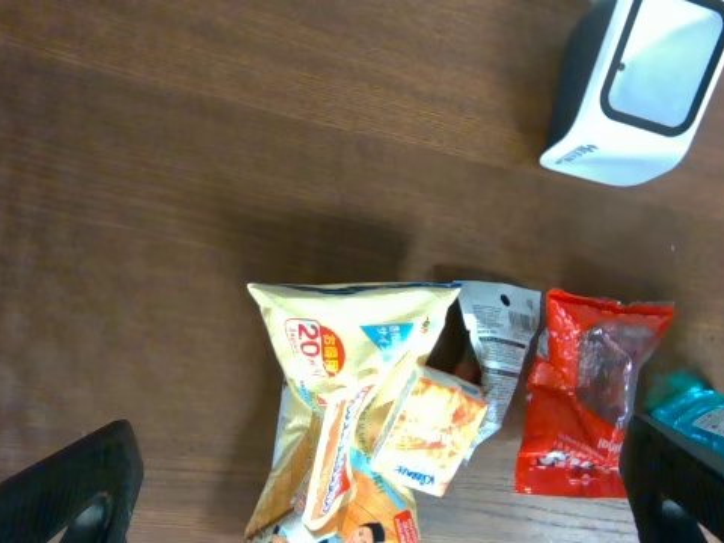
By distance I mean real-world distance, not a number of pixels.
line length the point at (x=240, y=121) to the point at (x=664, y=400)	40.3 cm
the point at (x=193, y=493) distance from the point at (x=512, y=341)	24.3 cm
depth of the point at (x=512, y=341)	34.2 cm
measured distance the point at (x=555, y=80) to the point at (x=723, y=352)	27.4 cm
range to the point at (x=193, y=493)	33.7 cm
farther from lens, the point at (x=240, y=121) or the point at (x=664, y=400)	the point at (x=664, y=400)
